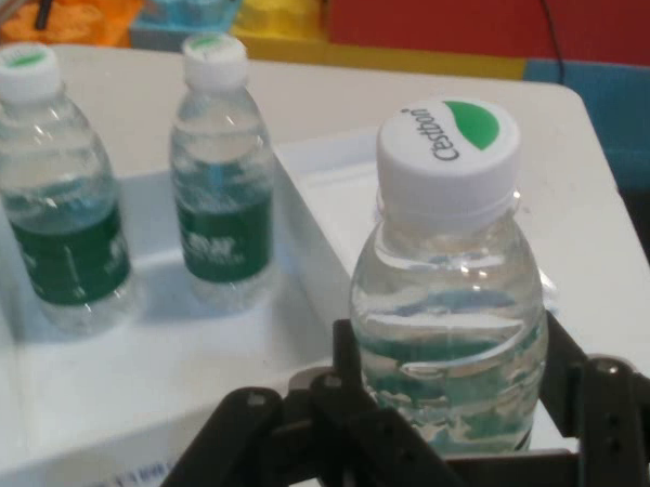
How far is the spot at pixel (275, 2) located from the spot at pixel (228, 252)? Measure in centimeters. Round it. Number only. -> 72
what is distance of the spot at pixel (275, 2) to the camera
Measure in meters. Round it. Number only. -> 1.02
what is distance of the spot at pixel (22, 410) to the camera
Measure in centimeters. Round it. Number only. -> 38
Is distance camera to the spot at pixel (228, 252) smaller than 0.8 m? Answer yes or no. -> yes
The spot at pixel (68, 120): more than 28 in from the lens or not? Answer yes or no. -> no
